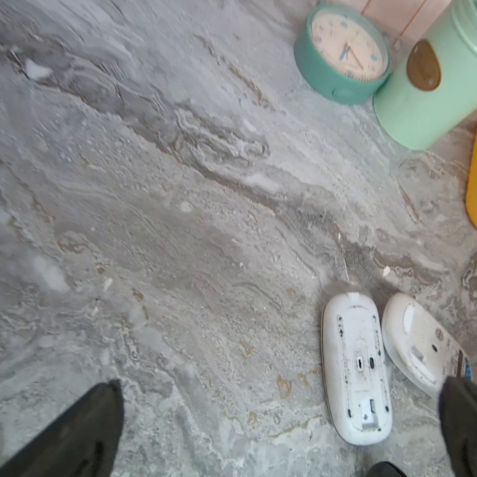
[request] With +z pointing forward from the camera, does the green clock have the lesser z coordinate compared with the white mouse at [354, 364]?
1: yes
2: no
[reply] 2: no
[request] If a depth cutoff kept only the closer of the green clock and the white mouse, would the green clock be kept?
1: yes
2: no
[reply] 2: no
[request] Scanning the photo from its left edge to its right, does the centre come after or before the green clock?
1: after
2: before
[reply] 2: before
